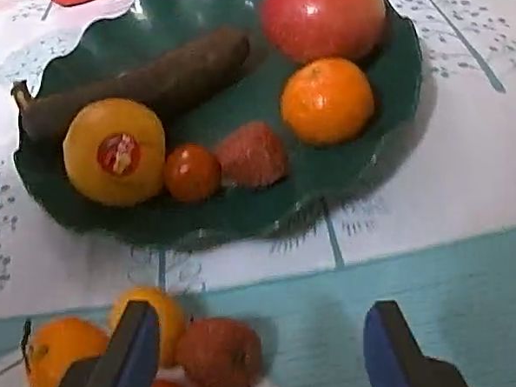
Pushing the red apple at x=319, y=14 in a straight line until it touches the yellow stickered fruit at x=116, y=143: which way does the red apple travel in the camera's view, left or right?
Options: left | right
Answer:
left
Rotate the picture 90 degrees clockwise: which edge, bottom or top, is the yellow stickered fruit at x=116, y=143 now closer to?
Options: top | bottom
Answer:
top
